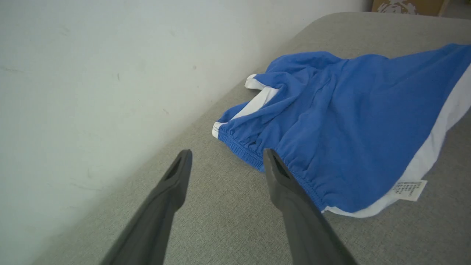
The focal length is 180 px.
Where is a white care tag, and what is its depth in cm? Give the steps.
Location: (406, 190)
Edge pixels: (389, 190), (422, 190)
Span in pixels = 422 - 389 = 33 px
Actual span: about 3.4 cm
Depth = focal length * actual span / span in pixels = 180 * 3.4 / 33 = 18.5 cm
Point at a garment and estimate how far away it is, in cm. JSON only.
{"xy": [344, 116], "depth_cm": 23.6}
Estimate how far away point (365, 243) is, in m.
0.17
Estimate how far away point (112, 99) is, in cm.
35.7
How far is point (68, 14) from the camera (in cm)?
26.1
